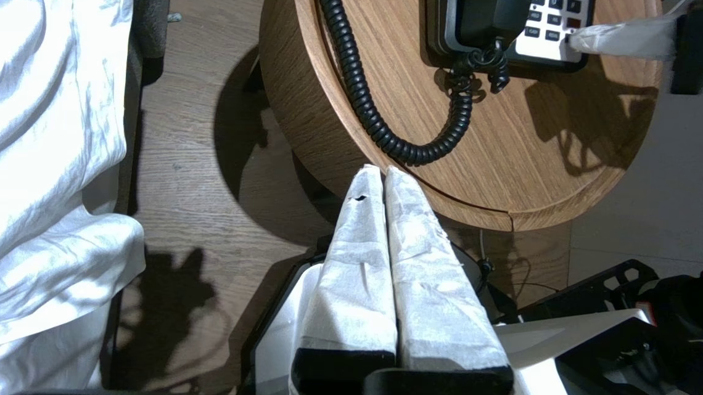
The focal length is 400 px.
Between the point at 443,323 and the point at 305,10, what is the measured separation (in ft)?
0.886

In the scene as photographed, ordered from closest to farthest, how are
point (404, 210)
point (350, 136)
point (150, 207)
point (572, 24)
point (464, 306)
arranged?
1. point (464, 306)
2. point (404, 210)
3. point (350, 136)
4. point (572, 24)
5. point (150, 207)

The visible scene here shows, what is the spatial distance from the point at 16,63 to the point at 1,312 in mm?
147

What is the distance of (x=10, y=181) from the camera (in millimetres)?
226

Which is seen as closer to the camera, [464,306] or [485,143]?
[464,306]

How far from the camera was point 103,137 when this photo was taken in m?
0.289

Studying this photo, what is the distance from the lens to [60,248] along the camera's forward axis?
262 millimetres

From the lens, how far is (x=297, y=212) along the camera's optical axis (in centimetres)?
92.2

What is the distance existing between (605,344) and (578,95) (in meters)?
0.229

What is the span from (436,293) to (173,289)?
2.802ft

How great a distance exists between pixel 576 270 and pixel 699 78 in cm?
102.6

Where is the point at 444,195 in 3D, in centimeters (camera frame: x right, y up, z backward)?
(7.7, 0.2, -33.3)

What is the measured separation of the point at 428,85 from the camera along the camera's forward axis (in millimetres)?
330

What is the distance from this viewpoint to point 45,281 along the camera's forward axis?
24.7cm

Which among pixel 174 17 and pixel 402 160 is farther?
pixel 174 17

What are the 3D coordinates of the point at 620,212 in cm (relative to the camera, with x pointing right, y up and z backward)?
(71.1, -4.1, -105.7)

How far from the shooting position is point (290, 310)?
0.630m

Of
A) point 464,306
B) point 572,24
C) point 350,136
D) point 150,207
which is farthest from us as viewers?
point 150,207

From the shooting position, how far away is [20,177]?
0.760 ft

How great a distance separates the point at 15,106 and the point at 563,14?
1.348 feet

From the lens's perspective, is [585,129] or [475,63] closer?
[475,63]

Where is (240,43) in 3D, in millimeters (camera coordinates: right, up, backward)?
(-243, 338, -868)

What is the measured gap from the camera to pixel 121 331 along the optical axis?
0.788 m
